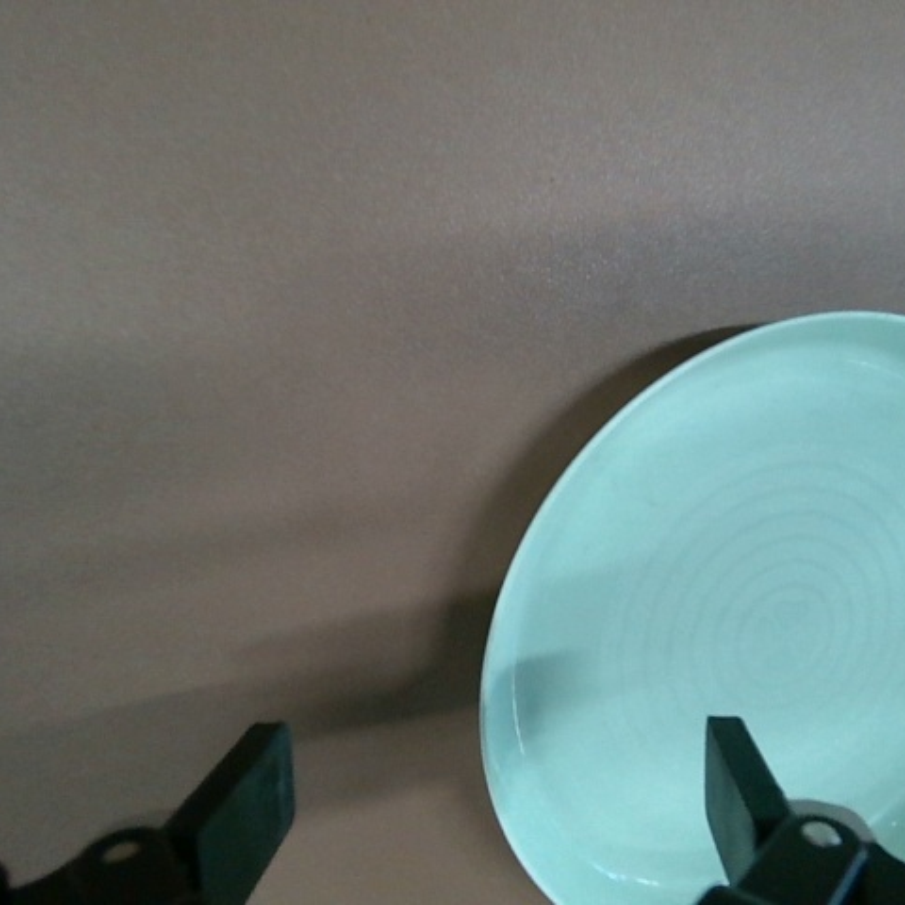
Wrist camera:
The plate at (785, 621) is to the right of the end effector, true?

yes

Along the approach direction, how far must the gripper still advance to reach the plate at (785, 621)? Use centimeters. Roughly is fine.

4

